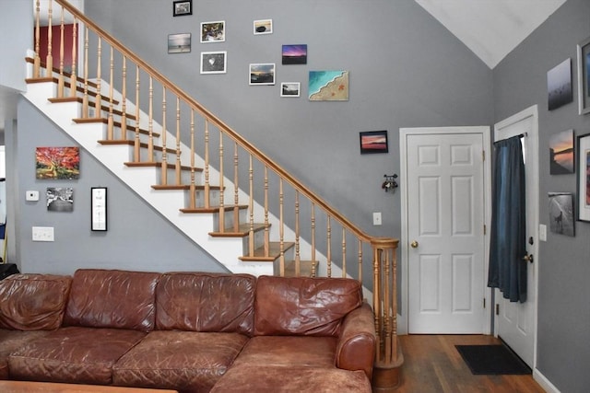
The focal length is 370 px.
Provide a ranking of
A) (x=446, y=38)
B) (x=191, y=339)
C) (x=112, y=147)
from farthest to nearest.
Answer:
1. (x=446, y=38)
2. (x=112, y=147)
3. (x=191, y=339)

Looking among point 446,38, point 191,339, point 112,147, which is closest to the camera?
point 191,339

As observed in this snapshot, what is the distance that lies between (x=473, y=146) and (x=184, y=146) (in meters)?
2.98

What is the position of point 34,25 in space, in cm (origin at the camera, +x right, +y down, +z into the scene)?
(-235, -155, 333)

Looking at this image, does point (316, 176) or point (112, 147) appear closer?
point (112, 147)

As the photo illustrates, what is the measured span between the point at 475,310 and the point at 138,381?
10.1ft

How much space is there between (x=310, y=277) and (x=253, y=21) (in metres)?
2.73

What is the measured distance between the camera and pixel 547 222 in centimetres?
261

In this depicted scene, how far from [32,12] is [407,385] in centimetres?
422

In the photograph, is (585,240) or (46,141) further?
(46,141)

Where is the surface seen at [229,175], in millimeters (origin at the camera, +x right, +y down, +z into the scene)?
(-695, -224, 3887)

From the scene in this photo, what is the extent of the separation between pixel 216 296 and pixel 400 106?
2522 mm

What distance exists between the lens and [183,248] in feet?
9.85

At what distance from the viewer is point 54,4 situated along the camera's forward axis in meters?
4.16

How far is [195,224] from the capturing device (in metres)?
2.91

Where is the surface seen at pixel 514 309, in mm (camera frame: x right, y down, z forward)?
(1887, 973, 3162)

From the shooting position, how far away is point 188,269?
2998 mm

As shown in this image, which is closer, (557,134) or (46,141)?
(557,134)

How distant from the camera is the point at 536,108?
2725mm

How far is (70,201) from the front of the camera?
3.11 meters

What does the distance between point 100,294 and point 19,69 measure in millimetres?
1962

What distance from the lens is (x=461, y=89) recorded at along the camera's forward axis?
11.9ft

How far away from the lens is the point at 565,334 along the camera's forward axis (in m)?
2.36
